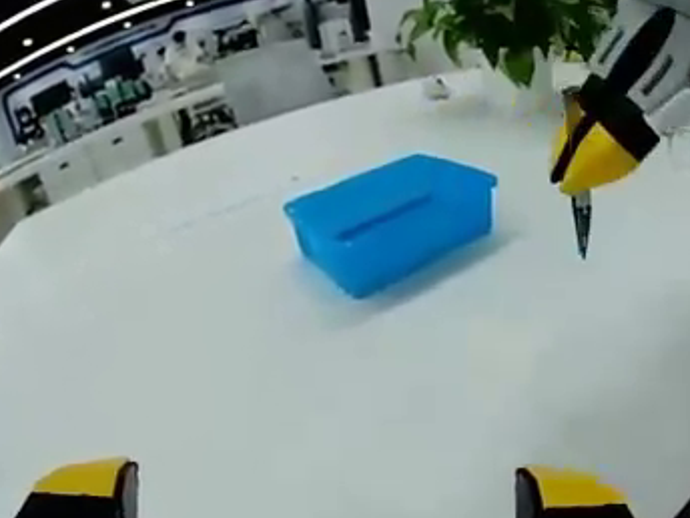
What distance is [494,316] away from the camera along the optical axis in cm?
28.7

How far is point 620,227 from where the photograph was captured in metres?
0.34

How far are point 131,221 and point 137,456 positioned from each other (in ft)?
1.63

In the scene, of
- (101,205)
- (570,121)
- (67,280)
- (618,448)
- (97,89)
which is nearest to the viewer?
(618,448)

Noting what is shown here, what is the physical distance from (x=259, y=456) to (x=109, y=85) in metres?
5.44

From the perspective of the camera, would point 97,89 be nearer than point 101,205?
No

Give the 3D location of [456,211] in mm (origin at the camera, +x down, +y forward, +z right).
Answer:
(-40, 349, 95)

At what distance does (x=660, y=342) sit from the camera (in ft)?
0.72

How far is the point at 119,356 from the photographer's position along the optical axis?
33.2 centimetres

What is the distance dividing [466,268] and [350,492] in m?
0.21

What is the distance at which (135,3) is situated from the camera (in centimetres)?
404.9

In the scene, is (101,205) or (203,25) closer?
(101,205)

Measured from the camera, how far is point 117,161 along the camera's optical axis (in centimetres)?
233.7

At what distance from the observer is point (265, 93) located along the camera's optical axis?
5.457 feet

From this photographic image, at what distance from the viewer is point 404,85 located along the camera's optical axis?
3.823ft

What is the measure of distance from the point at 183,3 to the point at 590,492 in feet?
18.71

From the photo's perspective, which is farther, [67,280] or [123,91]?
[123,91]

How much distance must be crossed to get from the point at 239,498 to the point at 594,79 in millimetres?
309

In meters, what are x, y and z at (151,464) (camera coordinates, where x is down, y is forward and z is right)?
(0.132, 0.228, -0.123)

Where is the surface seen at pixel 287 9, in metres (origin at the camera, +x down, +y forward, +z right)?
(-3.273, 4.805, -0.722)

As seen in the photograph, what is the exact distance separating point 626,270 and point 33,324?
633 mm

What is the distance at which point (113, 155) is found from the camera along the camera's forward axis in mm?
2312

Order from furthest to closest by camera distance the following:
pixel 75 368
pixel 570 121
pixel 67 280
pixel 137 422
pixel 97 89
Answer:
pixel 97 89
pixel 67 280
pixel 75 368
pixel 137 422
pixel 570 121
